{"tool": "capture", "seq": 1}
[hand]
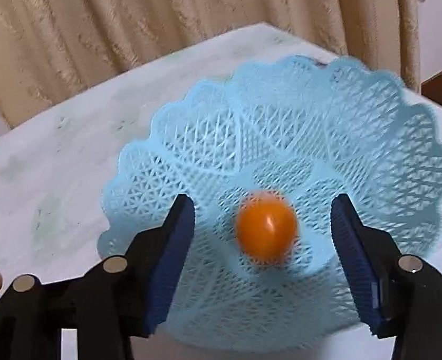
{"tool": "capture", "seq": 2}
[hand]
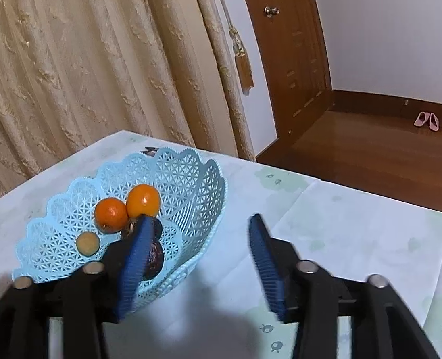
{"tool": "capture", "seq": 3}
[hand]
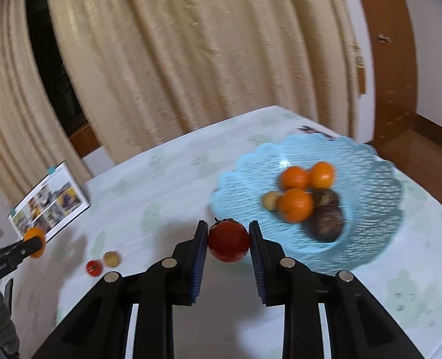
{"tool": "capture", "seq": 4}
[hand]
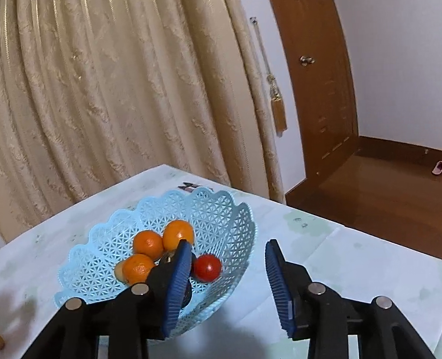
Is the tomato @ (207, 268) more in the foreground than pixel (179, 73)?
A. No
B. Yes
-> B.
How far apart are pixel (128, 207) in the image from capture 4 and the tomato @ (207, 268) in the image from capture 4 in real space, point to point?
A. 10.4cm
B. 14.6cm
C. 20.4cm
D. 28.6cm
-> D.
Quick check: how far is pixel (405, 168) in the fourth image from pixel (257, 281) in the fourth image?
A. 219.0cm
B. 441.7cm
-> A.
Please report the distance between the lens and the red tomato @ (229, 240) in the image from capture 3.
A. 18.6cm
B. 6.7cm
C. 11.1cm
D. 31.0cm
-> C.
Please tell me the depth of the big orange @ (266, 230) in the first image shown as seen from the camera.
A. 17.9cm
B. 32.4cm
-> A.
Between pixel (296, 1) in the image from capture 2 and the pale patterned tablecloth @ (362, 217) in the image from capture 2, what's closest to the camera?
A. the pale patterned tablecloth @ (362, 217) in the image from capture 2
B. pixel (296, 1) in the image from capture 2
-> A.
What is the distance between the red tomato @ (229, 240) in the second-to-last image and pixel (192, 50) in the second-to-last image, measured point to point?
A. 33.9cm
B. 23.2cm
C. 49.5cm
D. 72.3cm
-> D.
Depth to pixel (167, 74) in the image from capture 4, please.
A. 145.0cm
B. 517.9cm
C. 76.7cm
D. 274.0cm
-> C.
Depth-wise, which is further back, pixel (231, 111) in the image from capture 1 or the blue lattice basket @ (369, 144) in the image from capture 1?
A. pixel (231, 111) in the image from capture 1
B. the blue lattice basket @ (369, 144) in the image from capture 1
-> A.
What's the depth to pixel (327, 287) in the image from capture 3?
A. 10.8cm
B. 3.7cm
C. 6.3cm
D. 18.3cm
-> C.
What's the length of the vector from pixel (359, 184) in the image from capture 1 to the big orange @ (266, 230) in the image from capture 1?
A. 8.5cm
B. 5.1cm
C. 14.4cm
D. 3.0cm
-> A.
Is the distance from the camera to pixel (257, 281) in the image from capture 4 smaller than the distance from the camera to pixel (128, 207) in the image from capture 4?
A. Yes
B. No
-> A.
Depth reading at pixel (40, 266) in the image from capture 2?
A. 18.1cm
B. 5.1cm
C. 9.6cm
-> A.
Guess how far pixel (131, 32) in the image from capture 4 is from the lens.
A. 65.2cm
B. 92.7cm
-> A.
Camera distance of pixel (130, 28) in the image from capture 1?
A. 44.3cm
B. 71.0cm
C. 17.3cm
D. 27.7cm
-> B.
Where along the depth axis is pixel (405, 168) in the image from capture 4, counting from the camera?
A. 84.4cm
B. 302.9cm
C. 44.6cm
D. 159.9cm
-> D.
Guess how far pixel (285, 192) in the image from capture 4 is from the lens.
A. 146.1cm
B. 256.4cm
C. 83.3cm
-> A.
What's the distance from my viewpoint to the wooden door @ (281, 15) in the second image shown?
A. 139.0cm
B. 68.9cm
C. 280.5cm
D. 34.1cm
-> A.
